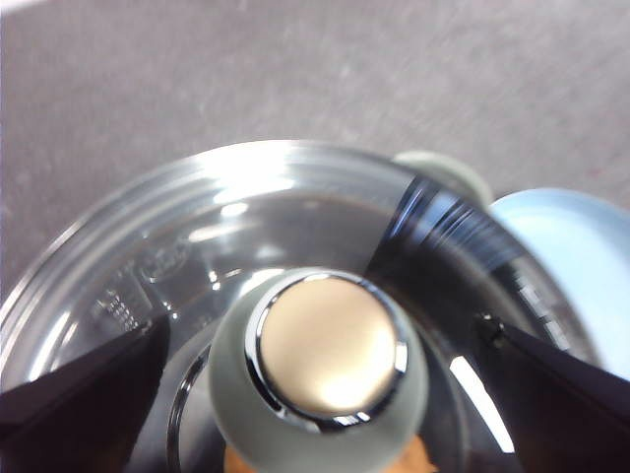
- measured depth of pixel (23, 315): 17.4 cm
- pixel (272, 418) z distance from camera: 12.9 cm
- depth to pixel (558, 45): 53.1 cm
